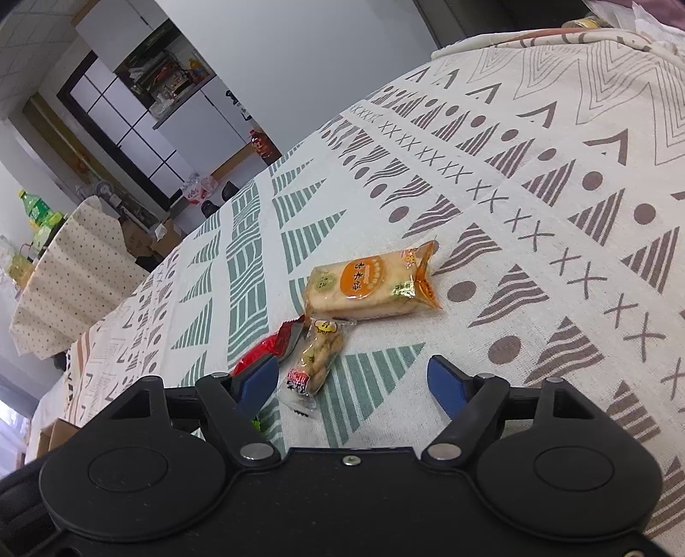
- estimated depth of the point at x=392, y=139: 0.329 metres
- the point at x=135, y=72–the point at x=133, y=470 distance: 3.276 metres
- the point at x=580, y=400 depth (from camera): 0.068 metres
- the point at x=526, y=104 to the point at x=281, y=352 dist: 0.307 metres
- depth to the point at x=225, y=304: 0.320 metres
- the point at x=133, y=470 z-depth: 0.041 metres
- extra depth of the point at x=135, y=72 over the point at x=526, y=104: 1.663 metres
